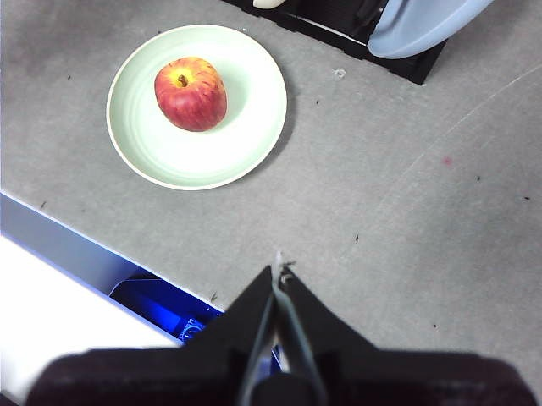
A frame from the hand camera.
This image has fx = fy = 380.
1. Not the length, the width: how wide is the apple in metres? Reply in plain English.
Width-wise, the apple comes in at 0.067 meters.
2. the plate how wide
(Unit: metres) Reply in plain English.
From the image, the width of the plate is estimated at 0.197 meters.
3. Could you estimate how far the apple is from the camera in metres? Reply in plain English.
Measured from the camera, the apple is 0.376 meters away.
